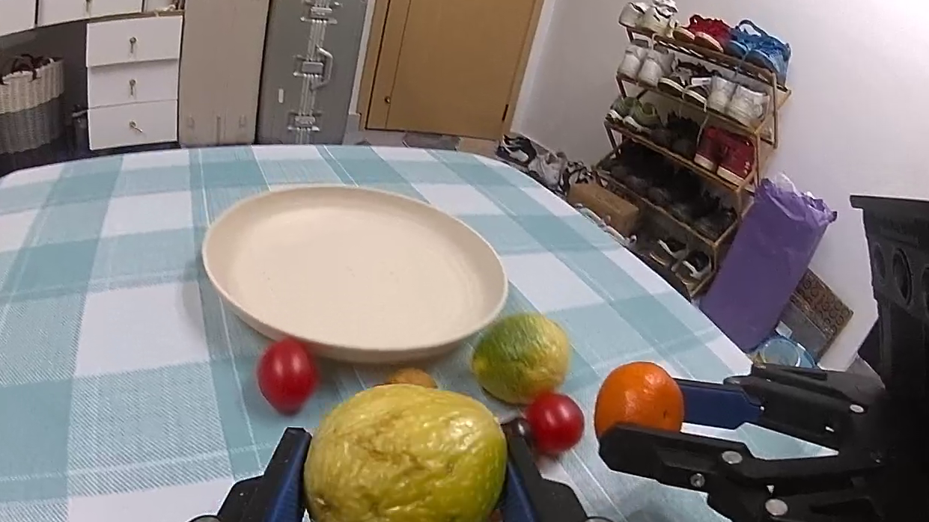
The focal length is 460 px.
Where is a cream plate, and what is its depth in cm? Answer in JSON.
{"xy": [367, 275], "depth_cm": 36.8}
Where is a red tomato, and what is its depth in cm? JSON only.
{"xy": [287, 376], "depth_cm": 23.9}
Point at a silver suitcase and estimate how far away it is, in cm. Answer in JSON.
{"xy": [317, 15], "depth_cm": 166.6}
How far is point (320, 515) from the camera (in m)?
0.099
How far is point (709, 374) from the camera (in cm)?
36.2
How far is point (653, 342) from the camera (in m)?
0.383
